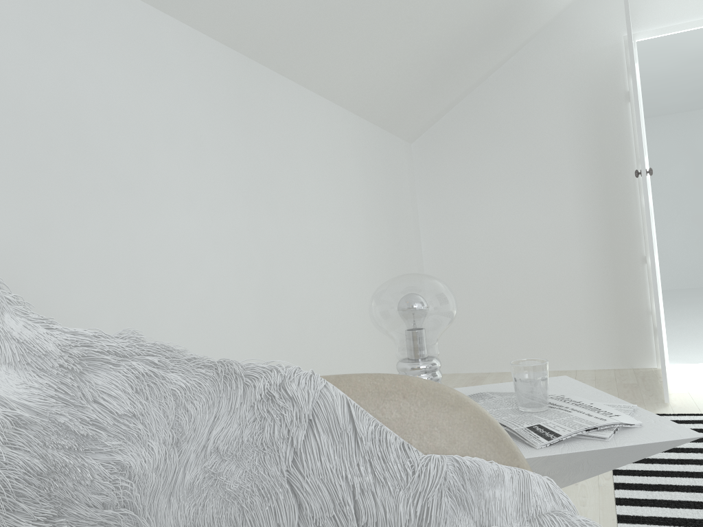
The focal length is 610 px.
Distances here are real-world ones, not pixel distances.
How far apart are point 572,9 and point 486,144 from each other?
974mm

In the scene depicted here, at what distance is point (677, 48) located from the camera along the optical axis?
18.2 feet

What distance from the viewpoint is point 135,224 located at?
1.60 meters

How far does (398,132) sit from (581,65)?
4.03 feet

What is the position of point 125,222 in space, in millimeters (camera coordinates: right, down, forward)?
(-581, -105, 1569)

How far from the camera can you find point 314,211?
2659mm

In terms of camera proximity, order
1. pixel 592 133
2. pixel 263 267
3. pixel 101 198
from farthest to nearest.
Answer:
pixel 592 133, pixel 263 267, pixel 101 198

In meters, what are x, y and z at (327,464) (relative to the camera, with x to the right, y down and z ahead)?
(-0.03, 0.24, 0.72)

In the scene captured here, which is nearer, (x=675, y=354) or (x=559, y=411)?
(x=559, y=411)

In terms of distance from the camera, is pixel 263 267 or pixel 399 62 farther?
pixel 399 62

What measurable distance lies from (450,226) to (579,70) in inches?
50.4

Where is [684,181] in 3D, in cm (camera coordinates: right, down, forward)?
(472, -116, 862)

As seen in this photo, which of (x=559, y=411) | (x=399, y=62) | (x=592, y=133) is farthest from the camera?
(x=592, y=133)

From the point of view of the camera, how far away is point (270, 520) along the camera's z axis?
690 millimetres

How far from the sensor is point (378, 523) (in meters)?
0.71

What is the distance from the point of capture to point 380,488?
74 cm

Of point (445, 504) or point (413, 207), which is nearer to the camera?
point (445, 504)

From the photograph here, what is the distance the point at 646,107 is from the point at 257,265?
749 centimetres

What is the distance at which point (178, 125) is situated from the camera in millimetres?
1812

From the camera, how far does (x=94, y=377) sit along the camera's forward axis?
0.68 meters

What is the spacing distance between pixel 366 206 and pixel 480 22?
1149mm

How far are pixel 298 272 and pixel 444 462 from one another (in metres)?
1.75

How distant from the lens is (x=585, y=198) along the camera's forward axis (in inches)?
152
